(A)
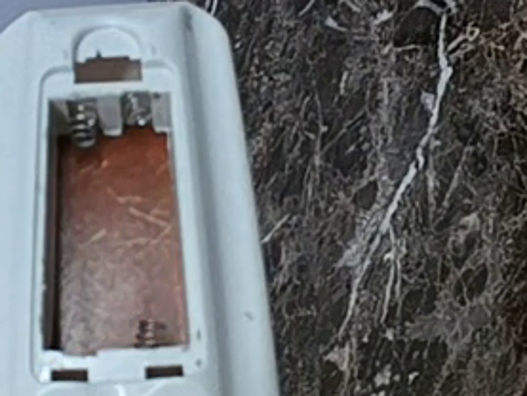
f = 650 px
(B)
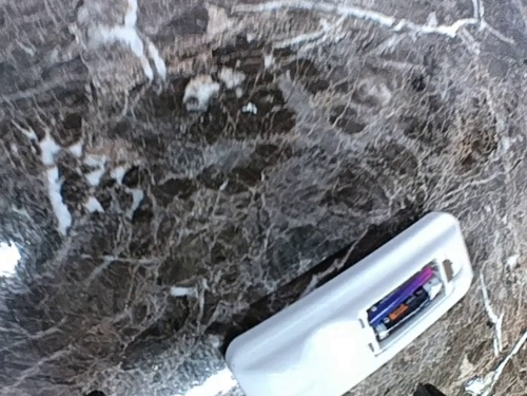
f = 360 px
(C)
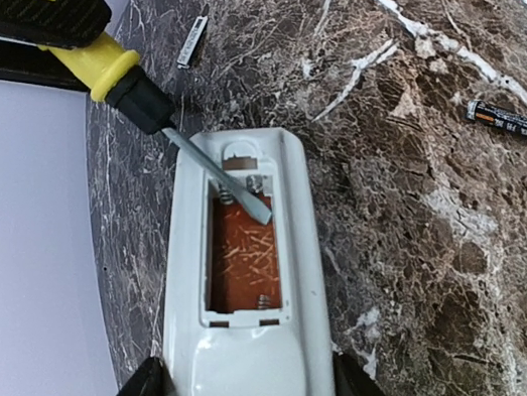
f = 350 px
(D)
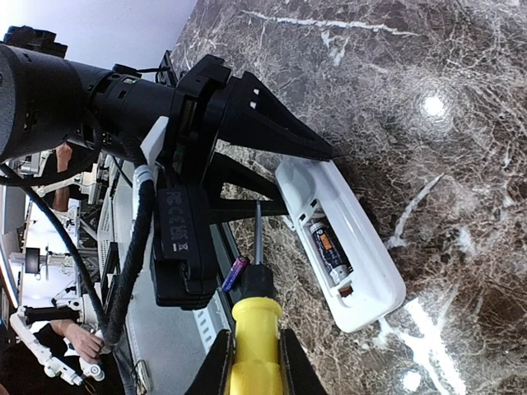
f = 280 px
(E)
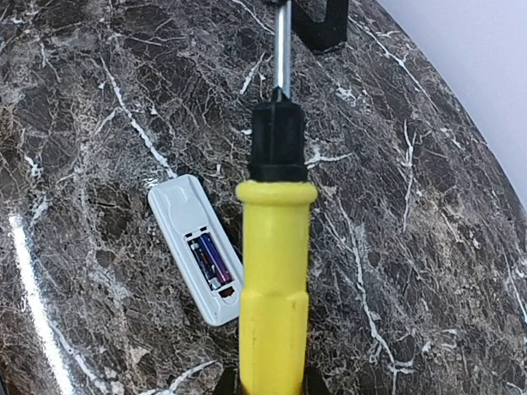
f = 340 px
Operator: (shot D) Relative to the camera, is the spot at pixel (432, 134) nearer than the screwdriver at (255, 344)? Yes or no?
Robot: No
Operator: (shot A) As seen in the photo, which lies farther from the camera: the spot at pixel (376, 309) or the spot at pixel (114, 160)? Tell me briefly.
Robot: I think the spot at pixel (376, 309).
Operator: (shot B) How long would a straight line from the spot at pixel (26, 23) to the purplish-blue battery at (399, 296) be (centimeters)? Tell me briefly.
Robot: Roughly 20.5 centimetres.
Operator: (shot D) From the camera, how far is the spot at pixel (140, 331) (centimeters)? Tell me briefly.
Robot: That's 51.7 centimetres.
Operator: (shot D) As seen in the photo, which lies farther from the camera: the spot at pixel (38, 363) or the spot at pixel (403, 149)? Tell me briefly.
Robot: The spot at pixel (38, 363) is farther.
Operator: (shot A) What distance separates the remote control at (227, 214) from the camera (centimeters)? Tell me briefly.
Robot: The remote control at (227, 214) sits about 10.7 centimetres away.
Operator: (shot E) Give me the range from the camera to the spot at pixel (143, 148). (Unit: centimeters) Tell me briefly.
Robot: The depth is 32.0 centimetres.
